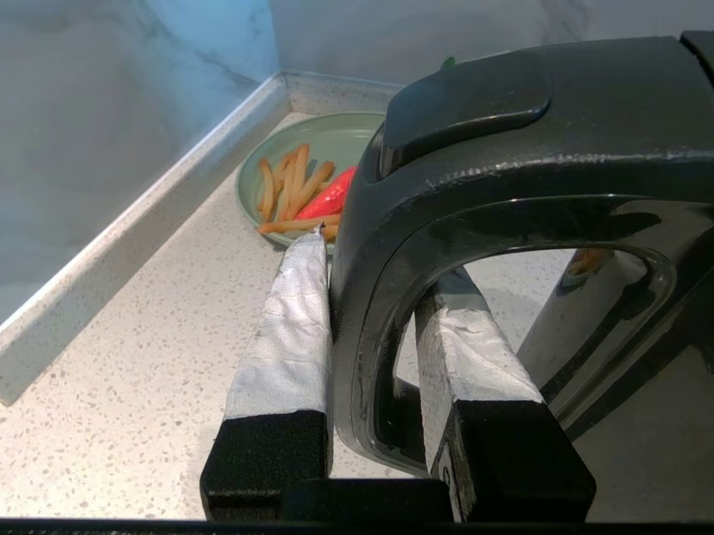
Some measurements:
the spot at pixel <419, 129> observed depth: 8.8 cm.
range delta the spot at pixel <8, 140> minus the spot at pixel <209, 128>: -18.3 cm.
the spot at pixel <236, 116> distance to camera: 50.4 cm.
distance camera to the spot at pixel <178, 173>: 43.7 cm.
